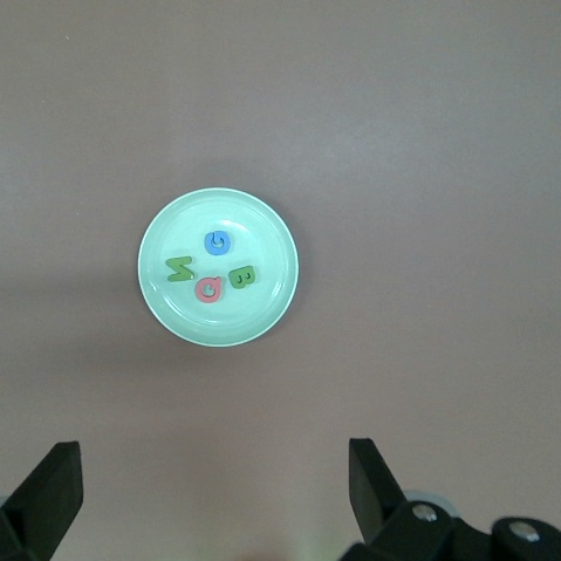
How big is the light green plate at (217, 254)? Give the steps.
True size: about 19.9 cm
Edges: (138, 267), (298, 267)
Apparent size = 298 - 138 = 160 px
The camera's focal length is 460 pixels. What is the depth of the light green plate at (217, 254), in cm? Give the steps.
Depth = focal length * true size / apparent size = 460 * 19.9 / 160 = 57.2 cm
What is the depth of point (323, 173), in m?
0.566
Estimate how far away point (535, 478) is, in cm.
63.1
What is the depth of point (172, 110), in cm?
55.6
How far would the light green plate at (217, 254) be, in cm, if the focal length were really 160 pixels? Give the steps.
Depth = focal length * true size / apparent size = 160 * 19.9 / 160 = 19.9 cm
